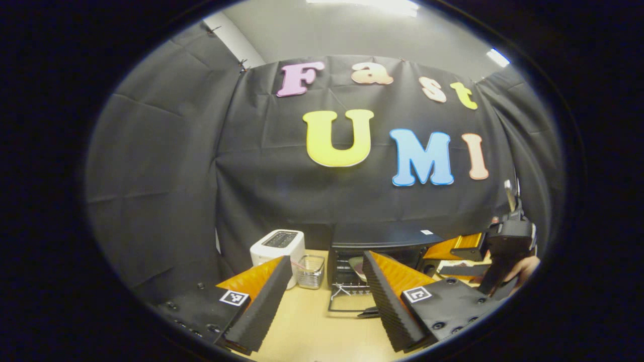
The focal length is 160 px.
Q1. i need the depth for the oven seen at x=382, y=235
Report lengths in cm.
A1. approx. 42.4 cm

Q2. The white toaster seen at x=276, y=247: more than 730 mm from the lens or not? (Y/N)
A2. N

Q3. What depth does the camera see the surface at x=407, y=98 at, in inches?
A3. approx. 26.6 in

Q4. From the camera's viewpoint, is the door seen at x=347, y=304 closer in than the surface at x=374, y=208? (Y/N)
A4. Y

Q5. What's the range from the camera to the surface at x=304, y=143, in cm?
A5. approx. 71.3 cm

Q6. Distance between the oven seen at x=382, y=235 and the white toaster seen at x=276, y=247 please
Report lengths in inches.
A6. approx. 12.2 in

